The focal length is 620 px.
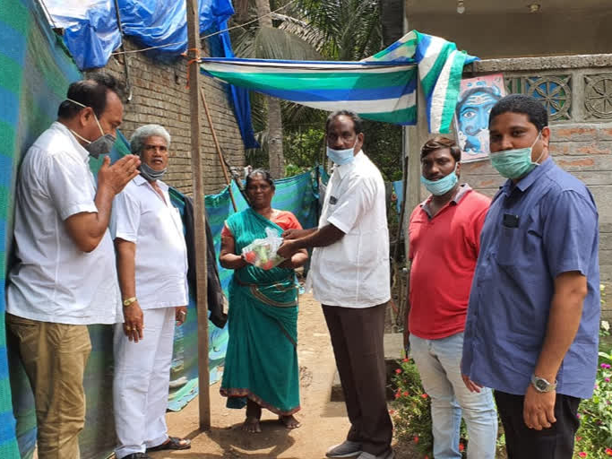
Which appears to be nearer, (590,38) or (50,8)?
(50,8)

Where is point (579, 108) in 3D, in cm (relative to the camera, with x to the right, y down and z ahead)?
(205, -91, 463)

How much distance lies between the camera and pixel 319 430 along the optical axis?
423 centimetres

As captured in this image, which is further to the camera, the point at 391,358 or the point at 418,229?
the point at 391,358

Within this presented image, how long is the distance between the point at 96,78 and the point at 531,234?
1.92 meters

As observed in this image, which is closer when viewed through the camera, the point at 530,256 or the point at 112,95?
the point at 530,256

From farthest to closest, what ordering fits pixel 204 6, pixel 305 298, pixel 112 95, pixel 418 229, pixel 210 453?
1. pixel 305 298
2. pixel 204 6
3. pixel 210 453
4. pixel 418 229
5. pixel 112 95

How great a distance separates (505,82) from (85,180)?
11.0 feet

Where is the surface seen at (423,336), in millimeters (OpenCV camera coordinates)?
(575, 524, 3029)

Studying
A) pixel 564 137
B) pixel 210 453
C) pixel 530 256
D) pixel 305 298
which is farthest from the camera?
pixel 305 298

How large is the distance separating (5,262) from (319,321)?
6026 mm

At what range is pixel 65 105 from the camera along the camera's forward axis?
262 centimetres

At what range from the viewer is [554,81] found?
4636mm

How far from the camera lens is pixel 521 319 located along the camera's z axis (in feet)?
6.53

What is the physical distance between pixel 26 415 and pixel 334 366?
363 cm

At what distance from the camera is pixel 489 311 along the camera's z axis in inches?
81.3

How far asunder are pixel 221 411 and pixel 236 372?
655mm

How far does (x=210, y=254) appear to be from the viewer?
4273 millimetres

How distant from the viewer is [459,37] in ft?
27.5

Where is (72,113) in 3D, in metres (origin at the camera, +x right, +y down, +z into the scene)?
(-0.98, -0.49, 2.62)

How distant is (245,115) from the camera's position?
11.0m

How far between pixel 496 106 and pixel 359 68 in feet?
9.20

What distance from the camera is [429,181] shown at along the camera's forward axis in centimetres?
309
